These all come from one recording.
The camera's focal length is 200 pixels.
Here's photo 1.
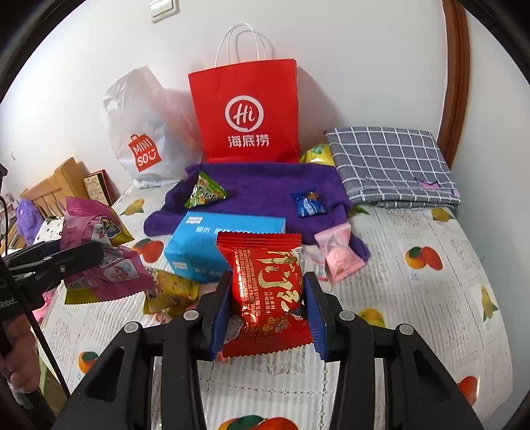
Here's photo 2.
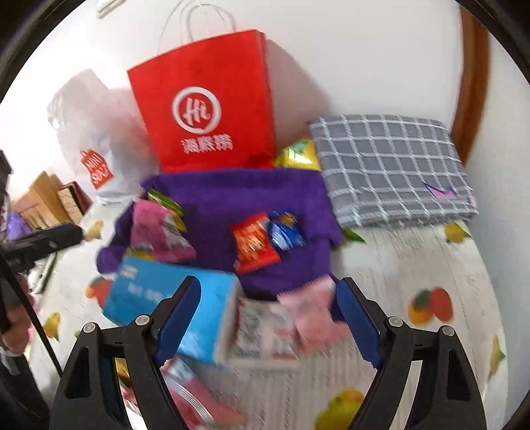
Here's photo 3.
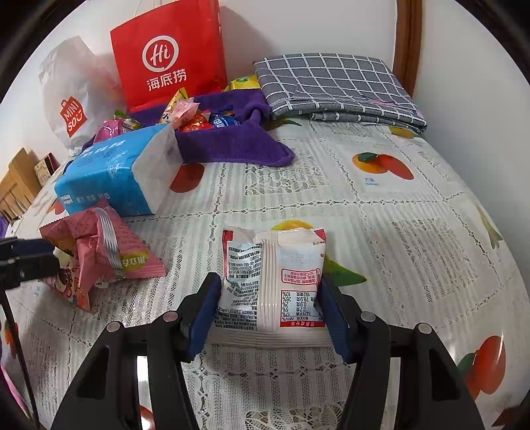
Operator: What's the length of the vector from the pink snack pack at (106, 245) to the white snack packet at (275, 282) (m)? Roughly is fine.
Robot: 0.11m
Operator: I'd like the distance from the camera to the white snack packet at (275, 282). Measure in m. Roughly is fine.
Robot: 0.10m
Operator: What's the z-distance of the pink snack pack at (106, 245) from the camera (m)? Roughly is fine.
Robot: 0.10m
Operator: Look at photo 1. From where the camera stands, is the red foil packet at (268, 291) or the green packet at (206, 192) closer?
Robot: The red foil packet
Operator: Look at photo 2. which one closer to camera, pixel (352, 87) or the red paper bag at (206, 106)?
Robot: The red paper bag at (206, 106)
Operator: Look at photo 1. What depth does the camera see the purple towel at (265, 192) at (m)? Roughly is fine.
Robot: 0.42m
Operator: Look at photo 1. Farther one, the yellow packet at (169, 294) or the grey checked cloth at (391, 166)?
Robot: The grey checked cloth
